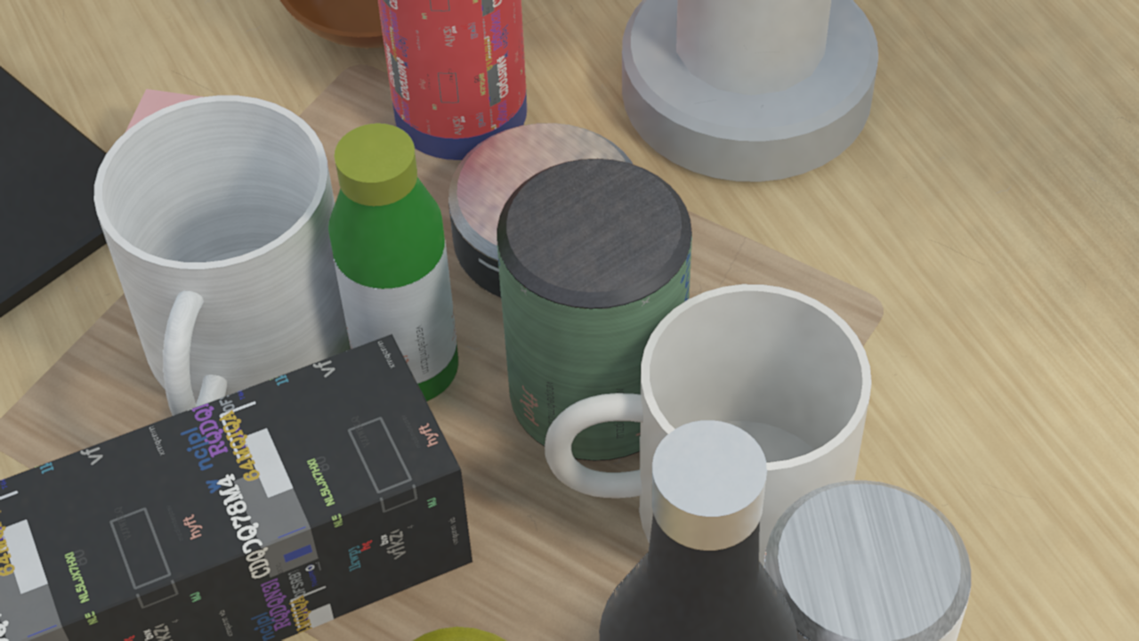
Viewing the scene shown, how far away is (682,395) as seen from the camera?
29.14 inches

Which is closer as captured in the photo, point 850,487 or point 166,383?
point 850,487

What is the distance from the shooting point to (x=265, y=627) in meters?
0.70

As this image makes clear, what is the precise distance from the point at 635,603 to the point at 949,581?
114 millimetres

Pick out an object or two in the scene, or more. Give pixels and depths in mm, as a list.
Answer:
- mug (222, 210): 809 mm

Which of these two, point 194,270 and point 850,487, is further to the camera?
point 194,270

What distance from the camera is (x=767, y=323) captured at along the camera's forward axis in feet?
2.35

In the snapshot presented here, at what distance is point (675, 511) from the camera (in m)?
0.48

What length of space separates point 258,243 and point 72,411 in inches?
4.39

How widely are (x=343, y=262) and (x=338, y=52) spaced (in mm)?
227

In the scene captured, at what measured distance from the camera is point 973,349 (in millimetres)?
794

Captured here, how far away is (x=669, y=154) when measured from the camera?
2.811 feet

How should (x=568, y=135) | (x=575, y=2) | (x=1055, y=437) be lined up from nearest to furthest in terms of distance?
(x=1055, y=437)
(x=568, y=135)
(x=575, y=2)

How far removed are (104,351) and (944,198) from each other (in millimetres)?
382

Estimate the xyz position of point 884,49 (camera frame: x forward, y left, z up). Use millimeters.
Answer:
(907, -154, 133)

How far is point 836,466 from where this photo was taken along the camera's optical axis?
669mm

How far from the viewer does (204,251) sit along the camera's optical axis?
2.702 ft

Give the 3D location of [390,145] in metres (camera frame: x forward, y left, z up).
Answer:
(0.693, 0.067, 0.065)
